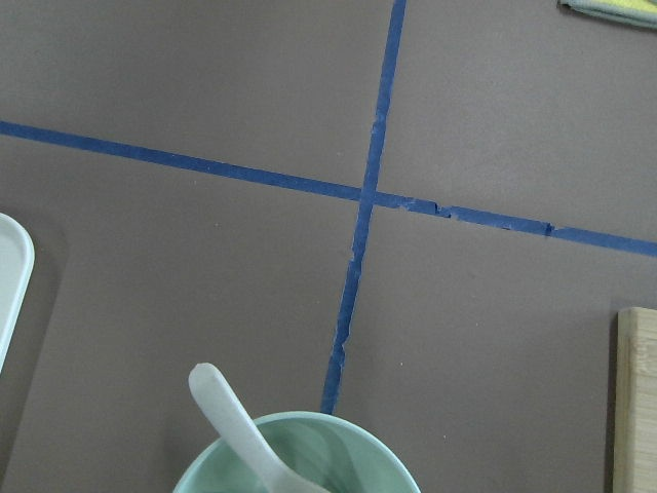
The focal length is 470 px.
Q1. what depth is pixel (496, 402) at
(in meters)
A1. about 0.299 m

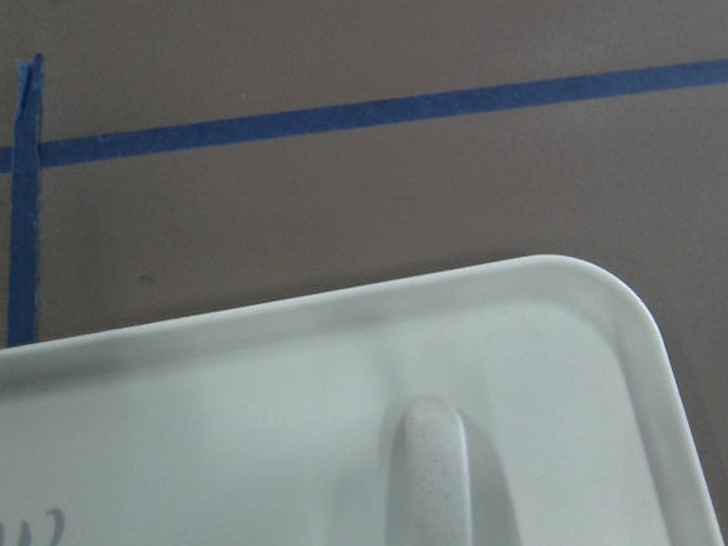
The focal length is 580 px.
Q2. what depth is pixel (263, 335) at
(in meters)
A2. about 0.185 m

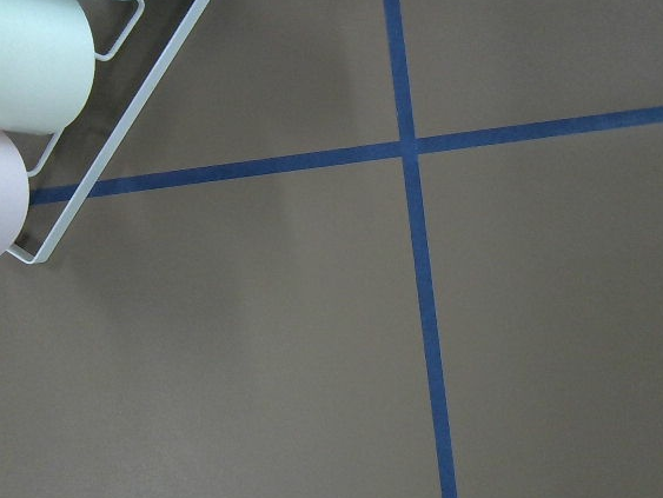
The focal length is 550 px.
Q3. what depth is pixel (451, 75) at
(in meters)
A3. about 0.339 m

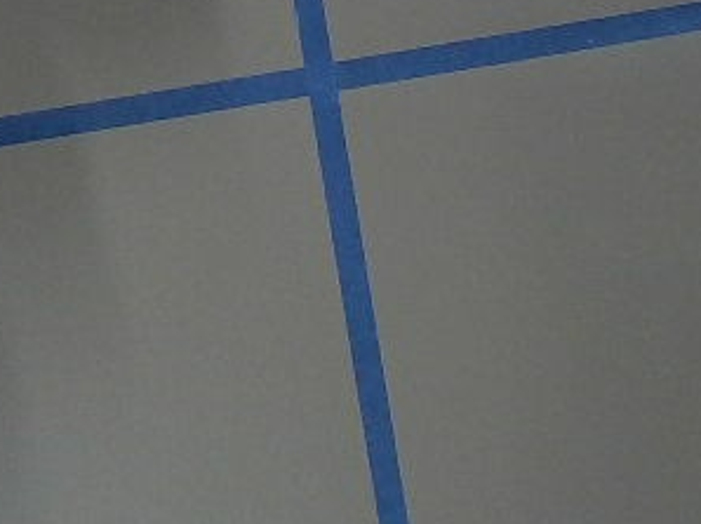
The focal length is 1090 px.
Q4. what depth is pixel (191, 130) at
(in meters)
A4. about 0.370 m

